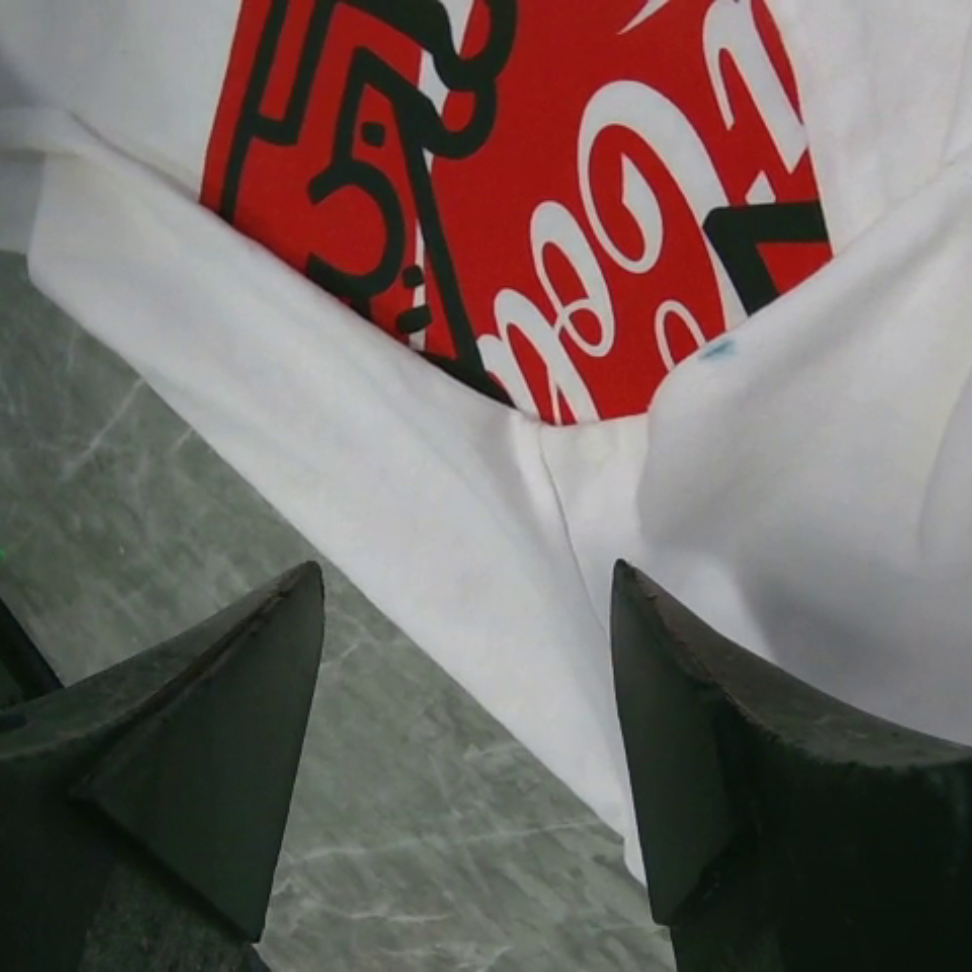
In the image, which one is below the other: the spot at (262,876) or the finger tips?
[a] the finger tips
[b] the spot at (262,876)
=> [b] the spot at (262,876)
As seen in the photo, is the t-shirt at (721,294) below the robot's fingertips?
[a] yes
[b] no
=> [b] no
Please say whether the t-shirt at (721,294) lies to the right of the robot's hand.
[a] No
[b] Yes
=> [b] Yes
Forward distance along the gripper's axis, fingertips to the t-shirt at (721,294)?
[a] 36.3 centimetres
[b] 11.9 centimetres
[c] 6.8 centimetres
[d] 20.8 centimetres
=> [c] 6.8 centimetres
